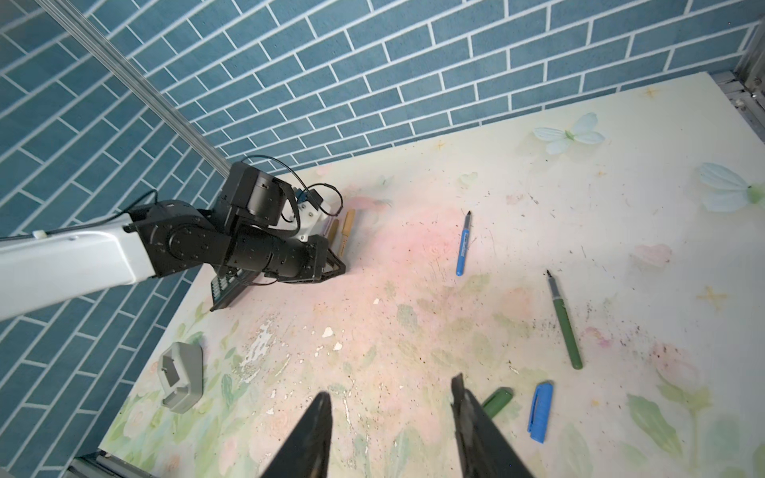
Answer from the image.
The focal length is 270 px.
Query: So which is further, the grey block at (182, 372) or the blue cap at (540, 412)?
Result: grey block
